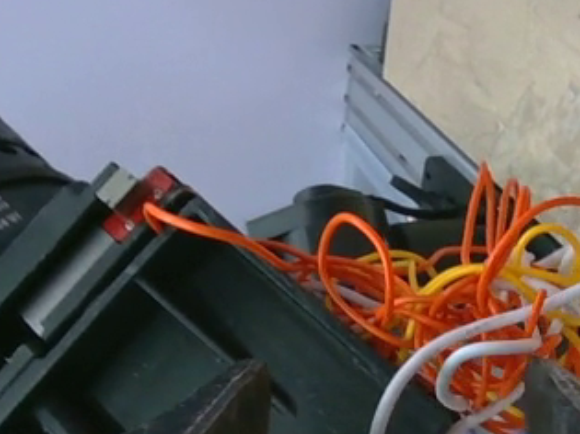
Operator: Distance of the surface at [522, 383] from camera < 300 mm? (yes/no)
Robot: Yes.
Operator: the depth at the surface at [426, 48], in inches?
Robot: I'd estimate 21 in.
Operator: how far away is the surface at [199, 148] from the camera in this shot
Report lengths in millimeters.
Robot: 695 mm, roughly.
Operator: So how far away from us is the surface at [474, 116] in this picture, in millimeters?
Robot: The depth is 477 mm.
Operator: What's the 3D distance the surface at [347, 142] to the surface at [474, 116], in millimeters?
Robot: Estimated: 243 mm.
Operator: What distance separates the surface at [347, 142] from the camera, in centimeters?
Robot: 71 cm, roughly.
